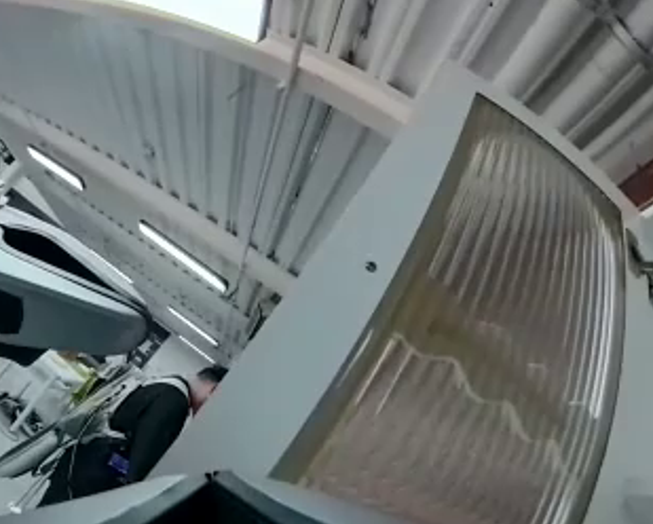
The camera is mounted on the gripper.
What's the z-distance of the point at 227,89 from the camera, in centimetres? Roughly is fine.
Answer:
Around 176 cm.
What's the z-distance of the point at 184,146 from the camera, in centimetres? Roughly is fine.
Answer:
Around 232 cm.
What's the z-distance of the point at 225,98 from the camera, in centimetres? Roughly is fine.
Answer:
Around 182 cm.
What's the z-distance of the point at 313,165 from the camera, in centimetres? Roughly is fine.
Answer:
Around 195 cm.
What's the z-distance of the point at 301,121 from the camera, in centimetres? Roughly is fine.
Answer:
Around 174 cm.
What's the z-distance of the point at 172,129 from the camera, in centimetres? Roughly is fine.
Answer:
Around 223 cm.
